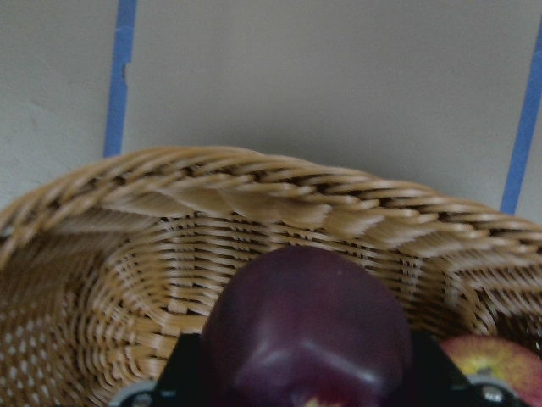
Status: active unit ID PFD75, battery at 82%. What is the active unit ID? PFD75
Depth-wise, the spot seen at x=309, y=331 or the basket seen at x=212, y=195: which comes first? spot seen at x=309, y=331
Which is the far one, the spot at pixel x=273, y=384 or the spot at pixel x=205, y=305? spot at pixel x=205, y=305
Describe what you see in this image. A dark purple, round fruit-like object is close to the camera over a woven basket, with a red and yellow fruit at the right and a pale surface with blue stripes behind.
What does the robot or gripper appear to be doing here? It seems to be picking up a round fruit from a basket or placing it there.
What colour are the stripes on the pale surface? Blue
